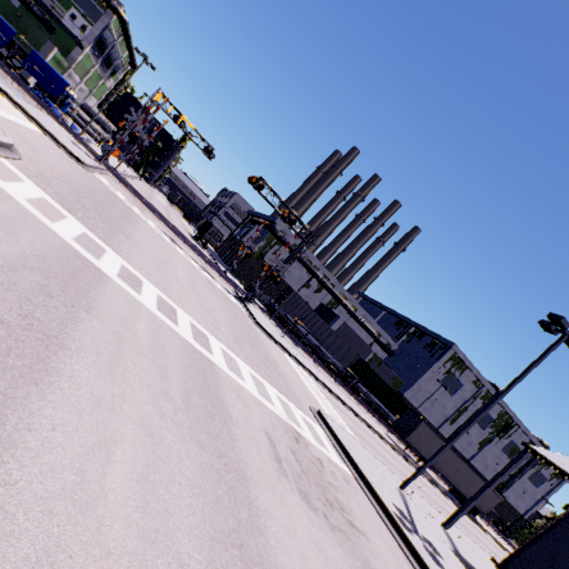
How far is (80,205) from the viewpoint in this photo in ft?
47.4

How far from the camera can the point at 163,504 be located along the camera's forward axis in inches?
173

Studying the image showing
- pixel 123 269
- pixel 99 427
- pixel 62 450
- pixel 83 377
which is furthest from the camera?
pixel 123 269

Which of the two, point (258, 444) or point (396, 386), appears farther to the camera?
point (396, 386)

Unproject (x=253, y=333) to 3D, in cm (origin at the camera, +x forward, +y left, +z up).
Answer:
(2425, 197, -304)

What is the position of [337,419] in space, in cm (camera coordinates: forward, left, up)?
(2296, -291, -772)

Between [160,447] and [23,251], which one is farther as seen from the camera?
[23,251]

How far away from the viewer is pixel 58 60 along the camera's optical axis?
4848cm

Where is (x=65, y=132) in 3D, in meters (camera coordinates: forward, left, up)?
(31.62, 17.19, 11.74)

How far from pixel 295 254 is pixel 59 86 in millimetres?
27573

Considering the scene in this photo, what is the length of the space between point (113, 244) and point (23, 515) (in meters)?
11.8

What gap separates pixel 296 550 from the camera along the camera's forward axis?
6105mm

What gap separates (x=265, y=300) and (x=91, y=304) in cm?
5348

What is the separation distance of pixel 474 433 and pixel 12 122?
75251 millimetres

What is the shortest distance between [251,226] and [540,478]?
69958 mm

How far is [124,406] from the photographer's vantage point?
5488mm

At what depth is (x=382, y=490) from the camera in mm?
14547

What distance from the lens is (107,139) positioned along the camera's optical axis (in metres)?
69.4

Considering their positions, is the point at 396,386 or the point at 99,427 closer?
the point at 99,427

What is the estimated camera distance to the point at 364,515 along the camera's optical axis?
10919mm

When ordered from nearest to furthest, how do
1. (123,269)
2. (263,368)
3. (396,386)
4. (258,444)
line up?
(258,444) < (123,269) < (263,368) < (396,386)

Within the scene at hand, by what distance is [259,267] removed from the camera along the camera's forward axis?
63.3 meters

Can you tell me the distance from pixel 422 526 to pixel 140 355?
13259 mm
